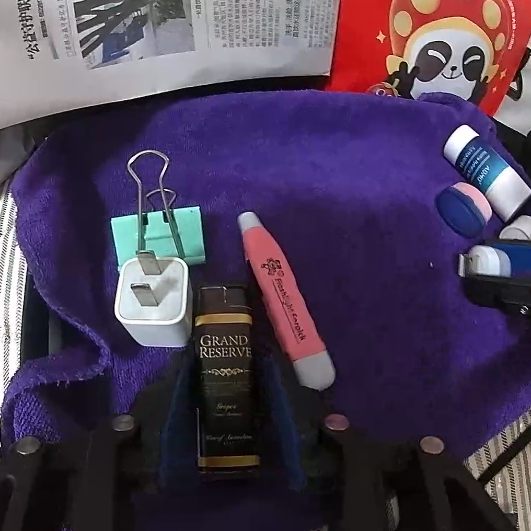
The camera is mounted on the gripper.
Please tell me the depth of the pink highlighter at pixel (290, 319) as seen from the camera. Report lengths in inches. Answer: That's 4.9 inches.
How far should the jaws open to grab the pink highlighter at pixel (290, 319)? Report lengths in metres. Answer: My estimate is 0.015 metres.
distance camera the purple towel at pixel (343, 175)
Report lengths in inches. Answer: I'd estimate 7.1 inches.
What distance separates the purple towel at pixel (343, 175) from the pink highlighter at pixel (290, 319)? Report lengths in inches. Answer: Estimated: 4.2 inches.
